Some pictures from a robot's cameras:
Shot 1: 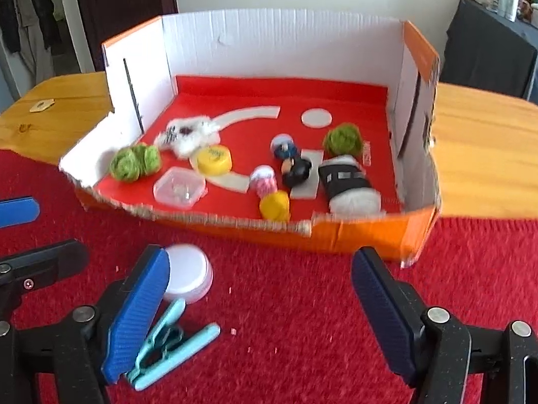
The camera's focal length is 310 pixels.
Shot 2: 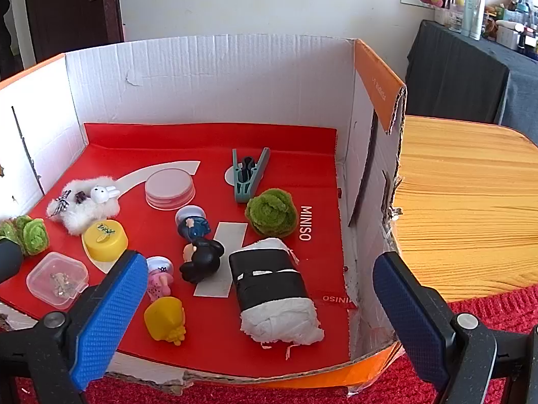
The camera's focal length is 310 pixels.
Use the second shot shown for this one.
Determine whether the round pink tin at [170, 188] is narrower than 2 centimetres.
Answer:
no
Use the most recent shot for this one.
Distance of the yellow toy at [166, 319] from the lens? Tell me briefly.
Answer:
It's about 12.9 centimetres away.
